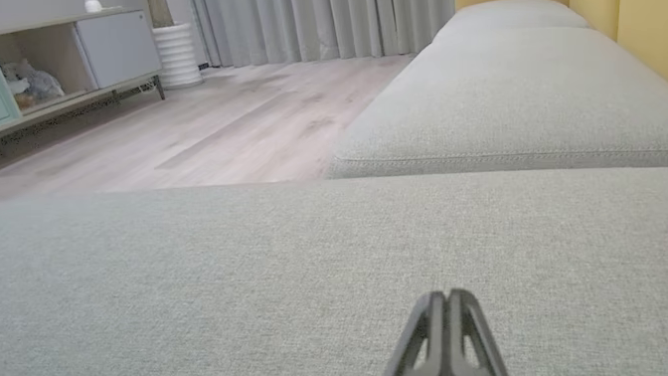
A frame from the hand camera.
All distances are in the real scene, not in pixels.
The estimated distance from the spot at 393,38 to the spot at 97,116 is 1.91 metres.
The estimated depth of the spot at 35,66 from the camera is 2.79 metres.
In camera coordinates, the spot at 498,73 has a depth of 0.85 metres.
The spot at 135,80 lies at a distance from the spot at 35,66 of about 0.43 metres.
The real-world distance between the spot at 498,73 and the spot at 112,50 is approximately 2.45 metres.
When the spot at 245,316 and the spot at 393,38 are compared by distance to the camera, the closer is the spot at 245,316.
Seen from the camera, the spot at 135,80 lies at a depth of 2.98 metres.
